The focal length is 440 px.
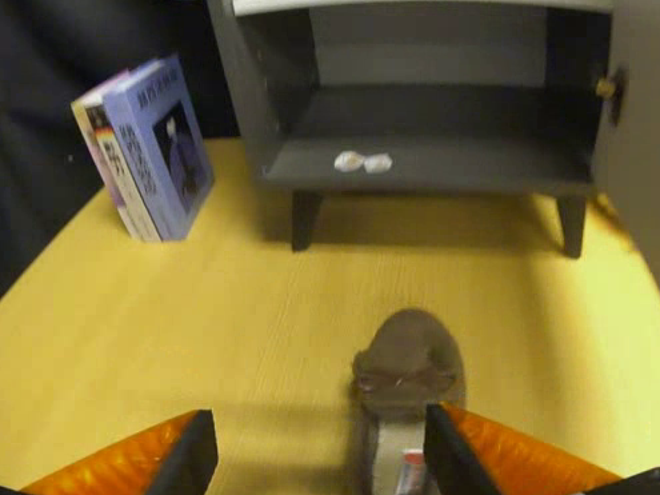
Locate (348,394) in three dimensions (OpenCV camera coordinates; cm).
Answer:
(1.8, 15.5, 38.2)

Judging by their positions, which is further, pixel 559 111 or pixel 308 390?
pixel 559 111

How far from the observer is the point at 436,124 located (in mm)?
502

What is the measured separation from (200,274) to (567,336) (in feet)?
1.38

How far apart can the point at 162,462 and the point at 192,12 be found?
2.371ft

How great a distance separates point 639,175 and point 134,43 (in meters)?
0.74

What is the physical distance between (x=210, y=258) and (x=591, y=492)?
20.01 inches

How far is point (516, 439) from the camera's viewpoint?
0.11m

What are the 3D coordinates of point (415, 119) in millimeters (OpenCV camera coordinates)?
(108, -183, 519)

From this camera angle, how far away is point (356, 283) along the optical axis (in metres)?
0.49

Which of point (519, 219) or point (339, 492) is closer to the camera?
point (339, 492)

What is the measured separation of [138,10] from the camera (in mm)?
578

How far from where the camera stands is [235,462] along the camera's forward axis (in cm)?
33.5

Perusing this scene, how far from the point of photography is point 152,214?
520 millimetres

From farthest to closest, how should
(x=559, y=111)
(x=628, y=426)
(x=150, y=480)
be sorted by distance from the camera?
(x=559, y=111)
(x=628, y=426)
(x=150, y=480)

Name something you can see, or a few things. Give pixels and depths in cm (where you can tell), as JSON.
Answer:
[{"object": "book", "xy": [150, 146], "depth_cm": 46.3}, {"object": "yellow wooden worktop", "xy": [203, 326], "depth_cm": 45.4}, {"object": "small brown shoe", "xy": [400, 406]}]

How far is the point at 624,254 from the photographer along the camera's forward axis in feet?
1.46

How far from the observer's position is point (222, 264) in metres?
0.52
